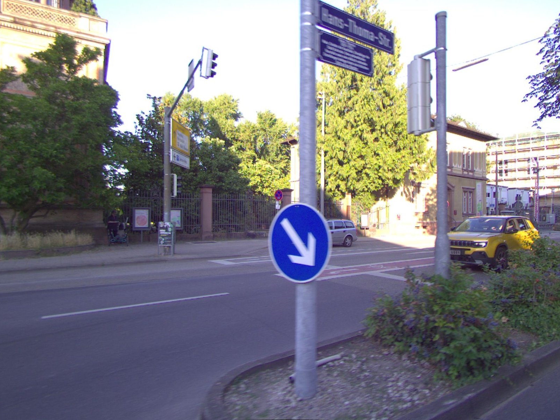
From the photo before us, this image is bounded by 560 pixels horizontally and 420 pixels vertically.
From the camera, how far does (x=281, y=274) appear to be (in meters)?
8.82

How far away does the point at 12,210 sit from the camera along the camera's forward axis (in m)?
13.1

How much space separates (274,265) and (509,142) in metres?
85.0

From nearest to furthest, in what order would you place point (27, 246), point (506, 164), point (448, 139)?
point (27, 246) < point (448, 139) < point (506, 164)

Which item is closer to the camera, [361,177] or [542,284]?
[542,284]

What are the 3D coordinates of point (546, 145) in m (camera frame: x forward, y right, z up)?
(71.30, 56.54, 13.17)

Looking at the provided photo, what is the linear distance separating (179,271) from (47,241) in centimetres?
679

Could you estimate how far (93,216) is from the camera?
16933 millimetres

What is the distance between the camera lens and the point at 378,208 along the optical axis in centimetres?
3028

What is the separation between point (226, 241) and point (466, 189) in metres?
29.2

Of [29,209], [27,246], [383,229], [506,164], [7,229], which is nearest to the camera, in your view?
[27,246]

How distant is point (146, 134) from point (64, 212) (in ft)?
25.0

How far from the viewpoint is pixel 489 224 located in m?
11.5

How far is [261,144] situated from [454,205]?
31.0 metres

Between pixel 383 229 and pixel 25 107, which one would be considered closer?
pixel 25 107

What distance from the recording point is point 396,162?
24.3m

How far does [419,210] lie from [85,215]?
26335mm

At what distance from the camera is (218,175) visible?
2177 centimetres

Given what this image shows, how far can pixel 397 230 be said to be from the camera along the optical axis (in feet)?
94.7

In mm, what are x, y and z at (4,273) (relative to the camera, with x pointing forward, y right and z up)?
(9937, -7734, -1727)

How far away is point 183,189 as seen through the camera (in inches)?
840

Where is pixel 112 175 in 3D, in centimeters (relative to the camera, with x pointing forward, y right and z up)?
(1453, -694, 139)

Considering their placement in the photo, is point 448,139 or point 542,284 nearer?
point 542,284
